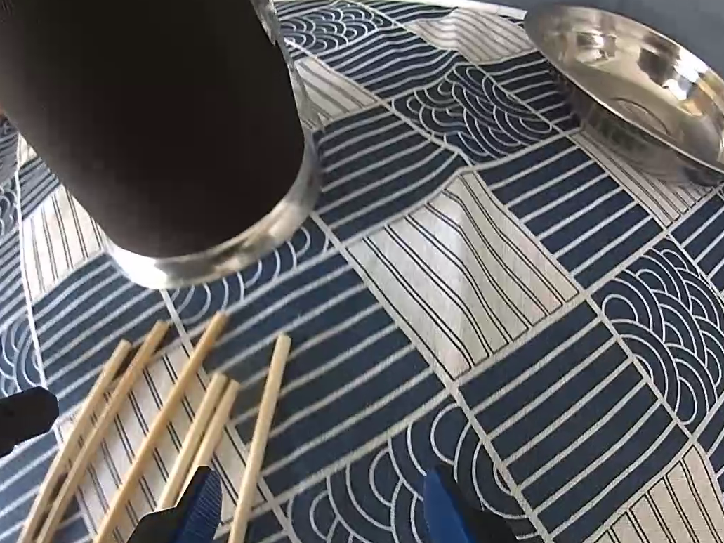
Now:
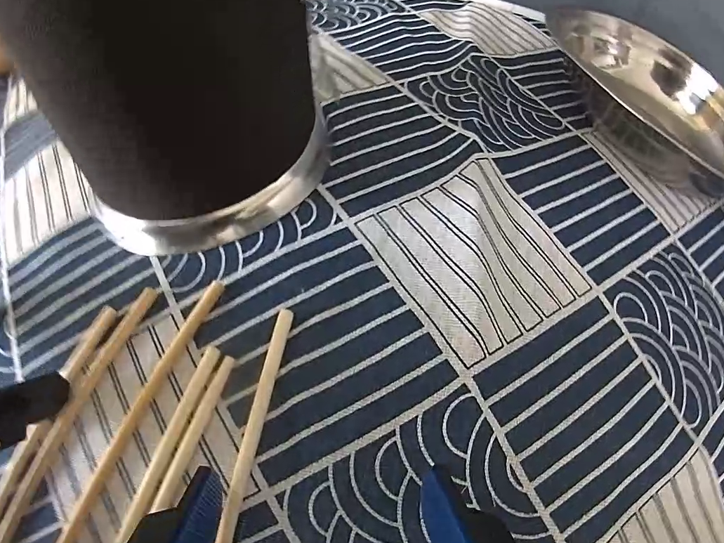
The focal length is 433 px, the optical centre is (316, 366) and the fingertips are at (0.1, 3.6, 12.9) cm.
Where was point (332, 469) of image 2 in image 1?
[330, 479]
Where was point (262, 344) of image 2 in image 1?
[263, 367]
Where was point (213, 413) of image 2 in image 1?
[223, 432]
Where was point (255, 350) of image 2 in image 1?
[258, 373]
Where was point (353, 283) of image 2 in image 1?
[345, 306]
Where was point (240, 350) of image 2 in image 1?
[244, 374]
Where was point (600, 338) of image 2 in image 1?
[588, 342]
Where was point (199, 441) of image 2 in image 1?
[211, 458]
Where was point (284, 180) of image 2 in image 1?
[279, 209]
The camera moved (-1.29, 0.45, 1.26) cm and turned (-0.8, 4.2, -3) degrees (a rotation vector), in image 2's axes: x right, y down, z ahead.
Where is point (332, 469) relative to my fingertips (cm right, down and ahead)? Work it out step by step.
In image 1: (330, 479)
Lens distortion: small
Corrected for the turn = (330, 479) rotated by (0.8, -4.2, 3) degrees = (293, 472)
Disparity in x = 293 - 332 = -39 px
Pixels from centre = 293 - 316 = -23 px
Depth = (focal length · move right - pixels from centre · move ahead) / disparity = (433 · (-1.29) - (-23) · 1.26) / (-39) = (-558.57 - (-28.98)) / (-39) = -529.59 / (-39) = 13.6 cm
Right of the camera = (x - centre x) · depth / focal length = (332 - 316) · 13.6 / 433 = 0.5 cm
Down from the camera = (y - centre y) · depth / focal length = (469 - 366) · 13.6 / 433 = 3.2 cm
Offset = (right, down, depth) - fingertips = (0.5, 3.2, 13.6) - (0.1, 3.6, 12.9) = (0.4, -0.4, 0.7) cm
Would the fingertips close on that exact spot? maybe
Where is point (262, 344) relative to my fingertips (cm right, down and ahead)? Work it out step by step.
In image 1: (263, 367)
Lens distortion: small
Corrected for the turn = (263, 367) rotated by (0.8, -4.2, 3) degrees = (231, 357)
Disparity in x = 231 - 262 = -31 px
Pixels from centre = 231 - 316 = -85 px
Depth = (focal length · move right - pixels from centre · move ahead) / disparity = (433 · (-1.29) - (-85) · 1.26) / (-31) = (-558.57 - (-107.1)) / (-31) = -451.47 / (-31) = 14.6 cm
Right of the camera = (x - centre x) · depth / focal length = (262 - 316) · 14.6 / 433 = -1.8 cm
Down from the camera = (y - centre y) · depth / focal length = (344 - 366) · 14.6 / 433 = -0.7 cm
Offset = (right, down, depth) - fingertips = (-1.8, -0.7, 14.6) - (0.1, 3.6, 12.9) = (-1.9, -4.3, 1.7) cm
Would the fingertips close on that exact spot? no
